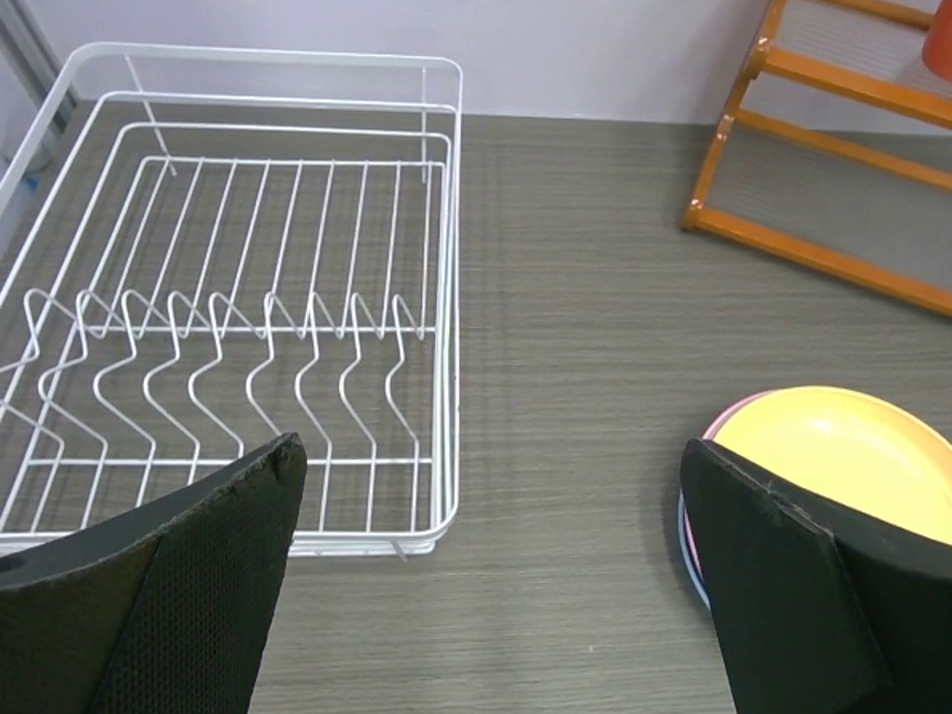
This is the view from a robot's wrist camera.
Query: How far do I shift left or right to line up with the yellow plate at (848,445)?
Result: Right 0.251 m
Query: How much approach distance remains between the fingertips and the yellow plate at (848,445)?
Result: 0.170 m
